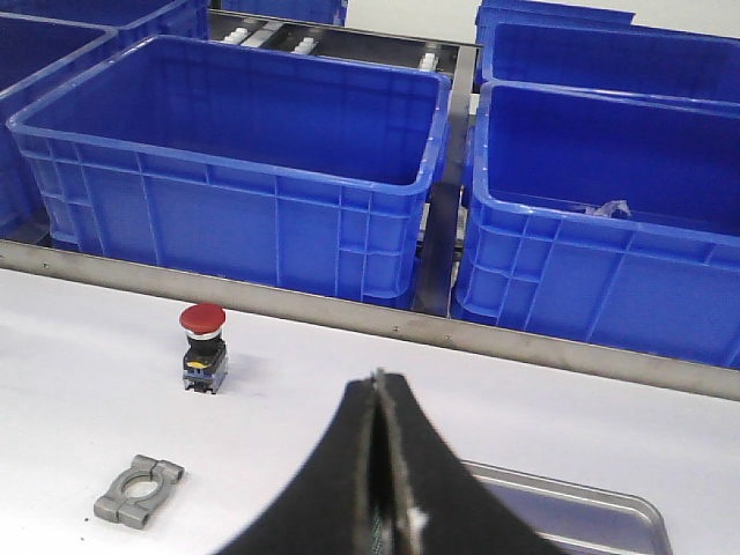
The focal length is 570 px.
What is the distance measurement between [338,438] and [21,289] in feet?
2.17

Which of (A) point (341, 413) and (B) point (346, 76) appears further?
(B) point (346, 76)

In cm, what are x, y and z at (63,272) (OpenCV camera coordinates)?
(-34.7, 0.9, 65.7)

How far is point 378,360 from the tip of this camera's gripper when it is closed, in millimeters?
468

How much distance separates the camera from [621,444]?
1.671ft

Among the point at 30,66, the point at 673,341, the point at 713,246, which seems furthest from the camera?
the point at 30,66

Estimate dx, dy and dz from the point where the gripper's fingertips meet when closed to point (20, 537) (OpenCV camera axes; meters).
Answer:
(-0.237, 0.152, 0.270)

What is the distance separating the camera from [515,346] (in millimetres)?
592

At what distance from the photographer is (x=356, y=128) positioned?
0.82 m

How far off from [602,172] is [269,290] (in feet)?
1.58

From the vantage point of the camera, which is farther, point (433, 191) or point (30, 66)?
point (30, 66)

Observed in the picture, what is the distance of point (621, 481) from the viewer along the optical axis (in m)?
0.47

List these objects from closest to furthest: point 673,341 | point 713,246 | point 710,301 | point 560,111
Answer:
1. point 713,246
2. point 710,301
3. point 673,341
4. point 560,111

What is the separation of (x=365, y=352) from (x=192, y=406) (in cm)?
17.8

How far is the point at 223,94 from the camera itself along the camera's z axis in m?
0.82

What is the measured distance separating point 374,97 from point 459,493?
2.487 ft

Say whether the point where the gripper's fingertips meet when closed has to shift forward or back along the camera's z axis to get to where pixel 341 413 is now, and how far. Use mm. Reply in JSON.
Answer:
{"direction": "back", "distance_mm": 20}

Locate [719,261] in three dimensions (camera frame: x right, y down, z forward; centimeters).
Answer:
(30.8, -0.2, 50.0)

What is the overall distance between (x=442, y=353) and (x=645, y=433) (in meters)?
0.20

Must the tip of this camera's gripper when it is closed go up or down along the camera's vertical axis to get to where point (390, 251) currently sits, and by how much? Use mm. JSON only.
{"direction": "up", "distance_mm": 45}

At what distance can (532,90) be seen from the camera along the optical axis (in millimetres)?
735

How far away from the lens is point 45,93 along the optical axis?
668 mm

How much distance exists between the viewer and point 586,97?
72.8 centimetres

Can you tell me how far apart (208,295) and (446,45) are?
3.236ft

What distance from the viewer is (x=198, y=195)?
0.57m

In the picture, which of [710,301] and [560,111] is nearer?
[710,301]

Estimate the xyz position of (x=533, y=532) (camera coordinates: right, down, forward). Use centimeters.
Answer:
(1.9, 3.0, 6.5)
